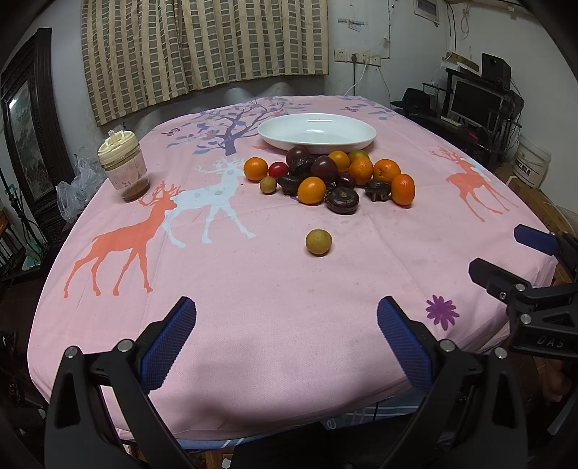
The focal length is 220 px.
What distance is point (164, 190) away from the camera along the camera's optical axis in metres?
0.343

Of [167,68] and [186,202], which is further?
[167,68]

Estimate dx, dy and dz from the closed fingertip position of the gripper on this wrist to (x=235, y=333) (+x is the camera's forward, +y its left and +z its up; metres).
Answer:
(0.034, 0.040, -0.043)

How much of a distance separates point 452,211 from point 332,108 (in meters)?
0.601

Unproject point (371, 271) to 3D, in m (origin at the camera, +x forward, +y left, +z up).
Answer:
(0.199, -0.081, -0.033)

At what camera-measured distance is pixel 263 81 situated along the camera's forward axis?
3.480 feet

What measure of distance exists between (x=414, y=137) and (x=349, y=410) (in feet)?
1.919

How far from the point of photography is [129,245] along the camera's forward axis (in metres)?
0.252

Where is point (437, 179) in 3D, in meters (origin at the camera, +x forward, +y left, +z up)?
(0.322, -0.273, 0.105)

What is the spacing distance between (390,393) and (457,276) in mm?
133

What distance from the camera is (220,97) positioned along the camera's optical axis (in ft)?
3.503

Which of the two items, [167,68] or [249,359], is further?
[167,68]

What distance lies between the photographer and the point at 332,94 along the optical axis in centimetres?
118.5

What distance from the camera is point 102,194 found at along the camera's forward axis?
367 millimetres

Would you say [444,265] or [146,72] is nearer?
[444,265]

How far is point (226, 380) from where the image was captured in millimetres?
135

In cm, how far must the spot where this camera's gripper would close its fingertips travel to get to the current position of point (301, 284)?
6.9

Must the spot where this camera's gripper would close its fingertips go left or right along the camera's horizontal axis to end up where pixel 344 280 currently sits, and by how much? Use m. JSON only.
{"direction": "right", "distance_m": 0.054}

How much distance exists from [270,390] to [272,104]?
2.697ft

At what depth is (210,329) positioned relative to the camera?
0.169 metres

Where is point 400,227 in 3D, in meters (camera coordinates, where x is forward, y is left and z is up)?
(0.243, -0.139, 0.013)

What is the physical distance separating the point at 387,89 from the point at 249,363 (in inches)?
66.47

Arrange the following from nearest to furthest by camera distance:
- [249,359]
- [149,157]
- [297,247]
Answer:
[249,359], [297,247], [149,157]

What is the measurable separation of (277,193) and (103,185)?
447 millimetres

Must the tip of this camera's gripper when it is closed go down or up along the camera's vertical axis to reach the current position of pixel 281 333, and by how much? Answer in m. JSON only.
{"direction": "down", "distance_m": 0.040}

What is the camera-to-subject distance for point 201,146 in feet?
1.568

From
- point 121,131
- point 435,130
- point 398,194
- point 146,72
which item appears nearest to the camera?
point 398,194
